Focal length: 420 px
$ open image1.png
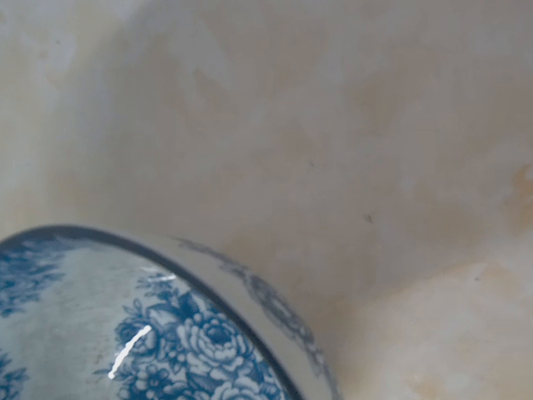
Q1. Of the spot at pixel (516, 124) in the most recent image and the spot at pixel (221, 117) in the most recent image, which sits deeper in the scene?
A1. spot at pixel (221, 117) in the most recent image

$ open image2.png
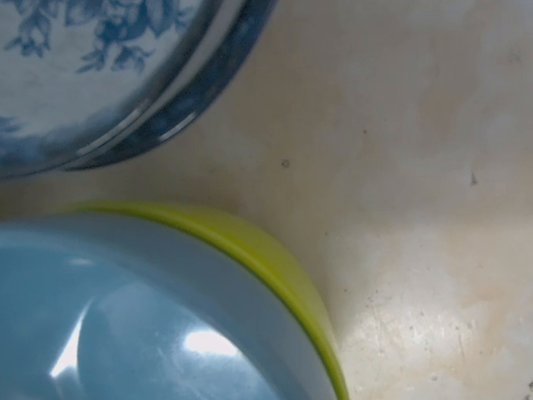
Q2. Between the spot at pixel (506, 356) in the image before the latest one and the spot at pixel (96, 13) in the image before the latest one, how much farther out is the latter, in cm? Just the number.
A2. 5.1

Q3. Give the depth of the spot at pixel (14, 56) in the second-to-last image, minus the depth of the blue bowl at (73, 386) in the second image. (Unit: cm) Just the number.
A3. 4.9

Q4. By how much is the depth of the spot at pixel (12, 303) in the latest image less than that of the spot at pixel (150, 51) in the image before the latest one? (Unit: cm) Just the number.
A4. 3.5

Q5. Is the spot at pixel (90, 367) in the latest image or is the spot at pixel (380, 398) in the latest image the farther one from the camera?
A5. spot at pixel (380, 398) in the latest image

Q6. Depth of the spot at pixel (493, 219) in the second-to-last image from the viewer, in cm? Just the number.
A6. 10.9

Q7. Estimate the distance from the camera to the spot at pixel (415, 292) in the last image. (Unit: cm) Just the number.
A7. 13.9

